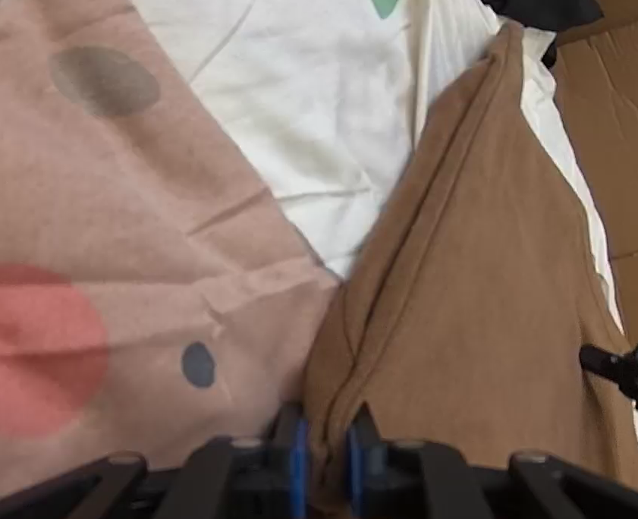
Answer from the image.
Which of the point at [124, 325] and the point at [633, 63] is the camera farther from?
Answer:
The point at [633, 63].
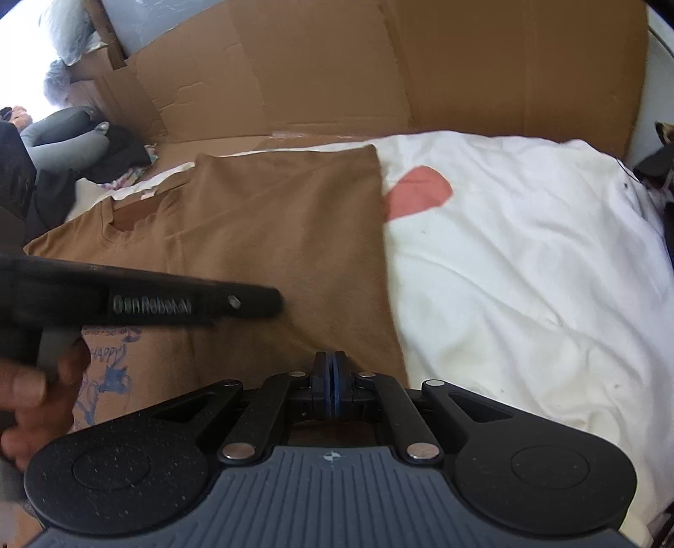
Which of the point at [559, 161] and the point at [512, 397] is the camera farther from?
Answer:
The point at [559, 161].
